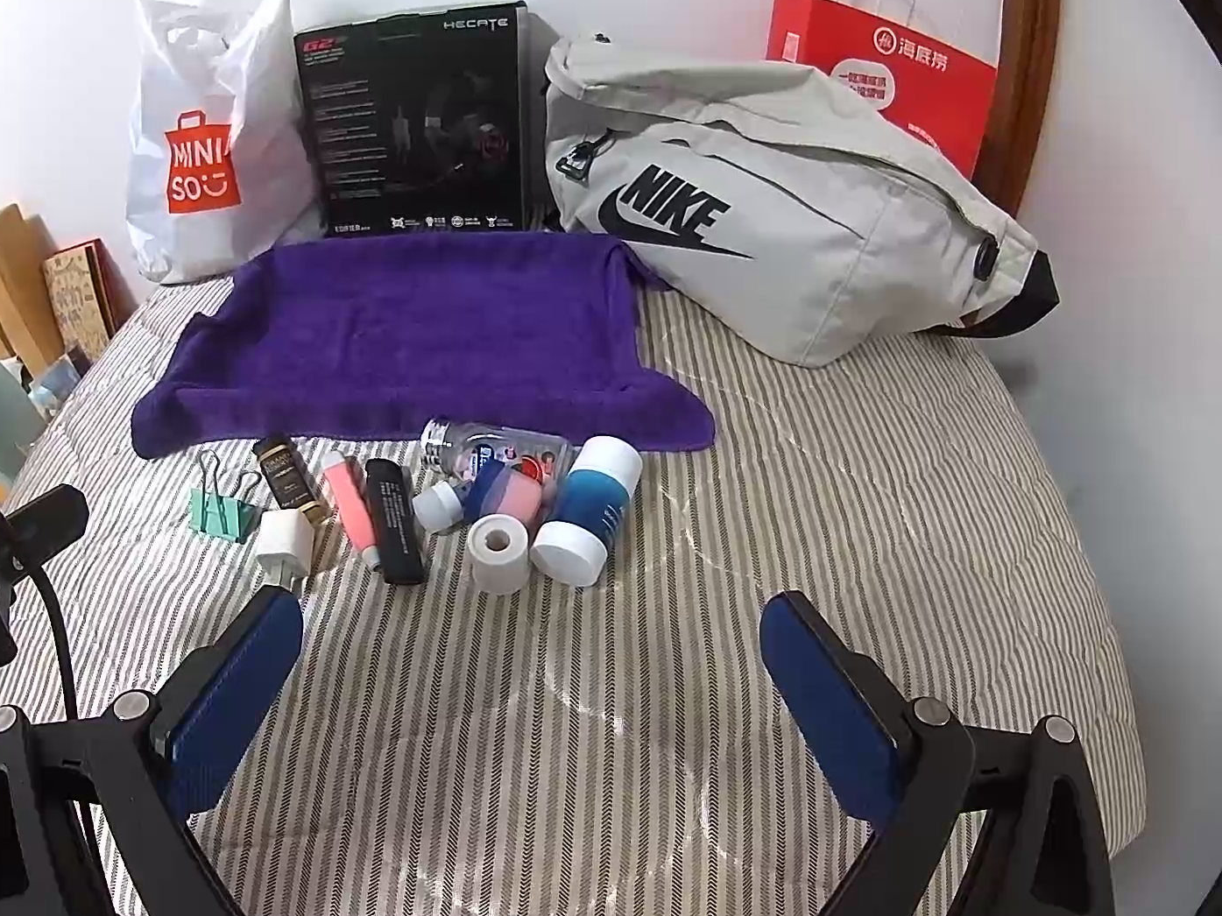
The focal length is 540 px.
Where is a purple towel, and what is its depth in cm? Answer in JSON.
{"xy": [368, 337], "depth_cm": 40.0}
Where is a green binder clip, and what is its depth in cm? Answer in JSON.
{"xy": [216, 515], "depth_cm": 28.3}
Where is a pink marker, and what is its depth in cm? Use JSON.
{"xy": [338, 475], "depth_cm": 30.3}
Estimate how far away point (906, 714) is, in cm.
6.1
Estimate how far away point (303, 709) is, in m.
0.22
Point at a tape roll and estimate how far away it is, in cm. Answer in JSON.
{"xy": [499, 543], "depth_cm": 25.9}
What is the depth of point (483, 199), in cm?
48.7
